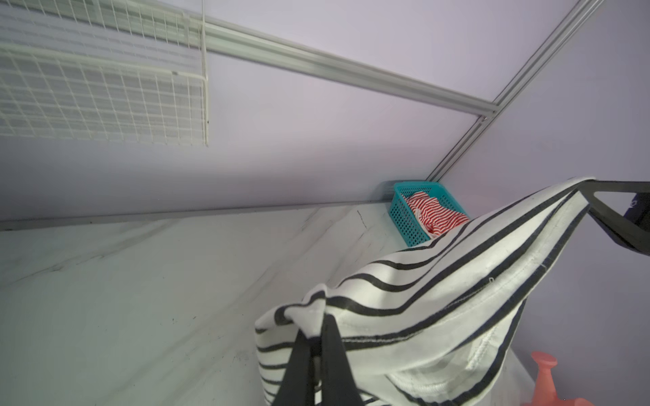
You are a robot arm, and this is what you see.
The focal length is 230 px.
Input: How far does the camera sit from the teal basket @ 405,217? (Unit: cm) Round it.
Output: Roughly 74 centimetres
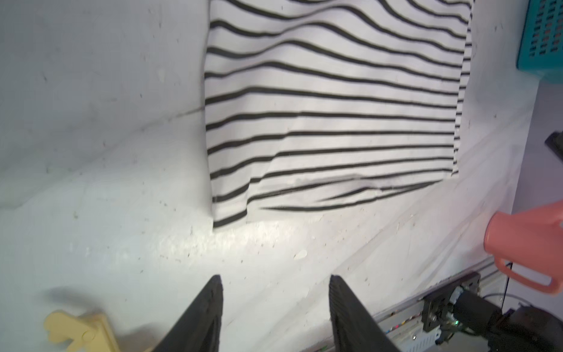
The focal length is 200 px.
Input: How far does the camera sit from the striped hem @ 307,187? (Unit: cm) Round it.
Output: Roughly 22 centimetres
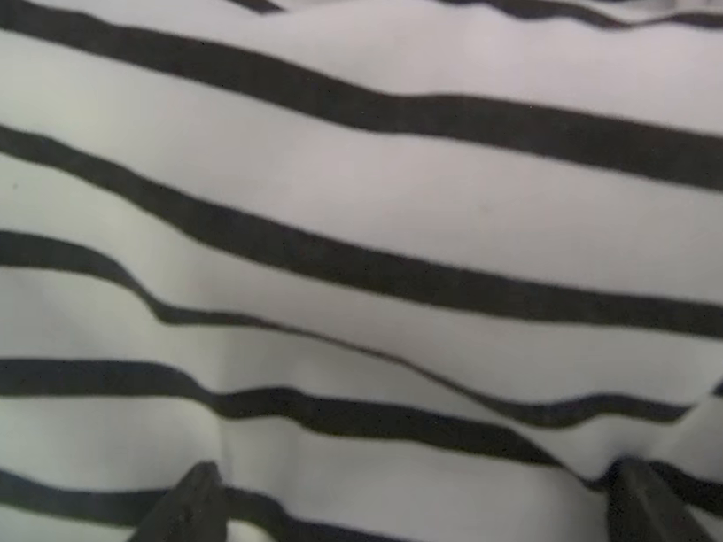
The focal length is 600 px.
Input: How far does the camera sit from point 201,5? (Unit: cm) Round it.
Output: Roughly 8 centimetres
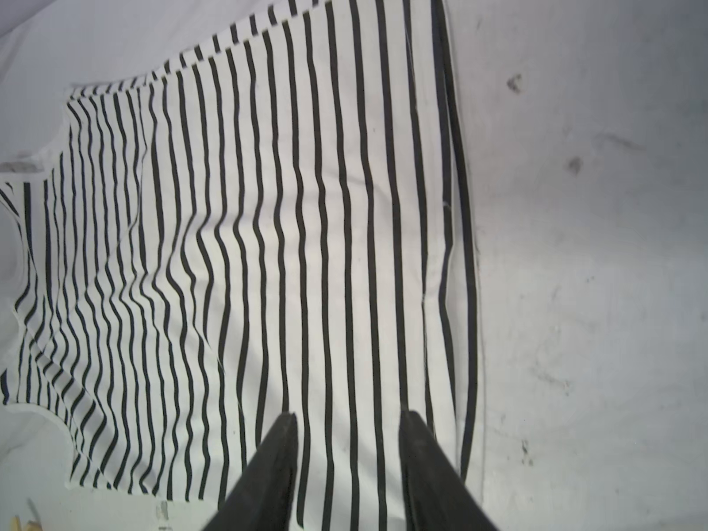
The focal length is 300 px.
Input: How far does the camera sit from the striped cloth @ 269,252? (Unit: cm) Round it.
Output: Roughly 24 centimetres
